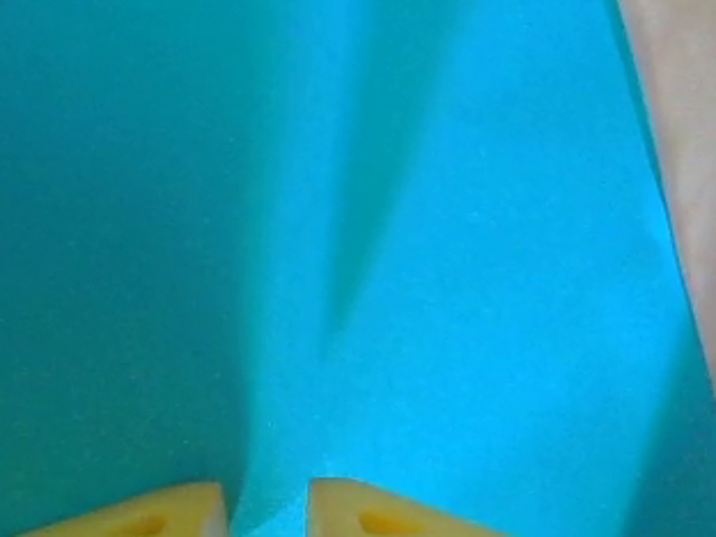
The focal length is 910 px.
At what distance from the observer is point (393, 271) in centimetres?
10.1

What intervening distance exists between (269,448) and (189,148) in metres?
0.04

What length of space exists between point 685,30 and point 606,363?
4.9 cm

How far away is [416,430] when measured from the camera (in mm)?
113

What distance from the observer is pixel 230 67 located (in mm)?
78

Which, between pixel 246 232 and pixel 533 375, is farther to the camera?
pixel 533 375

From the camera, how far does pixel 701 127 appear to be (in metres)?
0.14

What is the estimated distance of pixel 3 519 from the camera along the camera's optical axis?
0.251ft

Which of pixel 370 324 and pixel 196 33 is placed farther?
pixel 370 324

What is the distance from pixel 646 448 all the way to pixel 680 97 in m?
0.06

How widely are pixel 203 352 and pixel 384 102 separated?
3.1 centimetres

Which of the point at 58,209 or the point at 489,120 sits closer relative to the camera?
the point at 58,209

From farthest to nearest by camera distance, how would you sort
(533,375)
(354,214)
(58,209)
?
1. (533,375)
2. (354,214)
3. (58,209)

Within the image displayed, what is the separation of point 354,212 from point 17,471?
4.1 cm

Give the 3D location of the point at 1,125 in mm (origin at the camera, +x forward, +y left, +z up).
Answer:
(66, 27, 11)

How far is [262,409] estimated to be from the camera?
0.09 metres

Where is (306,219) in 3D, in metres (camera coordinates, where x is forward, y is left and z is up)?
(0.090, 0.005, 0.005)

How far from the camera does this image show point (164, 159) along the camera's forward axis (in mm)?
76

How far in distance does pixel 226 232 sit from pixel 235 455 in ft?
0.08

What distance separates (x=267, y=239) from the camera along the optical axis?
87mm

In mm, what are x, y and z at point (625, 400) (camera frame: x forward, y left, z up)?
(147, -41, -20)

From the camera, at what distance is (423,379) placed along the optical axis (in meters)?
0.11

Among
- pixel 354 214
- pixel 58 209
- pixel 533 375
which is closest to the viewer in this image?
pixel 58 209
